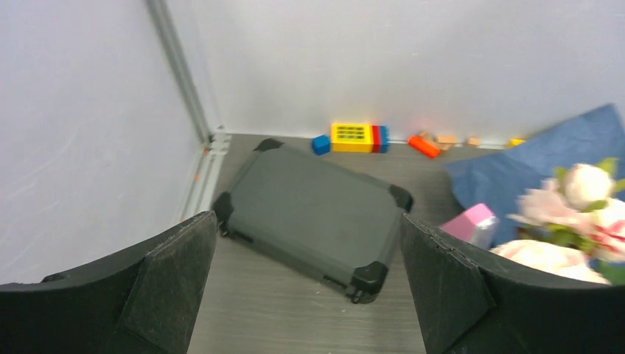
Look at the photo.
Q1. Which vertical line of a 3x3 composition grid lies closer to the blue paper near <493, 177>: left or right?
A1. right

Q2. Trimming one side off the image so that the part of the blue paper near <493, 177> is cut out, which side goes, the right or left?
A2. right

